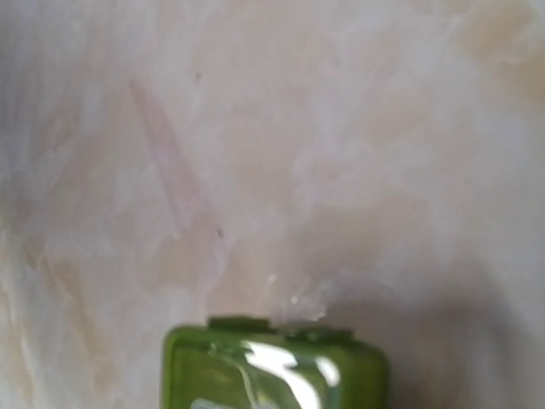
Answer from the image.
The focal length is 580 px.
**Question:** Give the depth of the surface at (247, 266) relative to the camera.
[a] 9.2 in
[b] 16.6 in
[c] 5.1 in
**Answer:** [c]

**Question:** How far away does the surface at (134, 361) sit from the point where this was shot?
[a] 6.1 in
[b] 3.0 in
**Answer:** [a]

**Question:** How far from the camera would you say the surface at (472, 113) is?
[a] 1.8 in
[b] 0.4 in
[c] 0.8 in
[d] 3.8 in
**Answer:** [d]

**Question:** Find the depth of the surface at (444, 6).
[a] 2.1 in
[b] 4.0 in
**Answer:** [b]

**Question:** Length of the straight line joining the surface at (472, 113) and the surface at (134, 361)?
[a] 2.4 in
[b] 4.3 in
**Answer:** [b]

